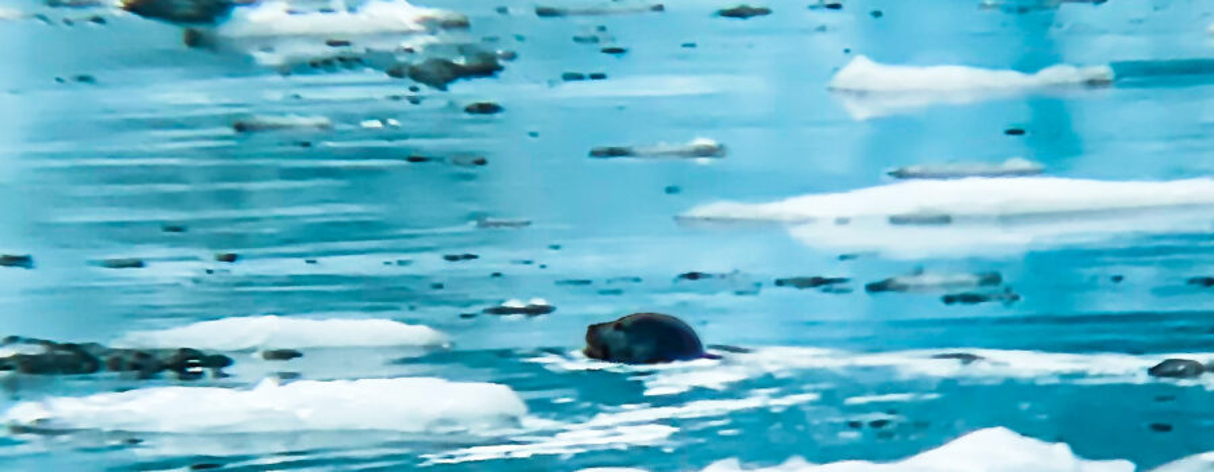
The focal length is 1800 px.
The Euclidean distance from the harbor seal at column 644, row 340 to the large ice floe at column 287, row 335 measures 95cm.
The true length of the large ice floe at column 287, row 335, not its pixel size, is 88cm.
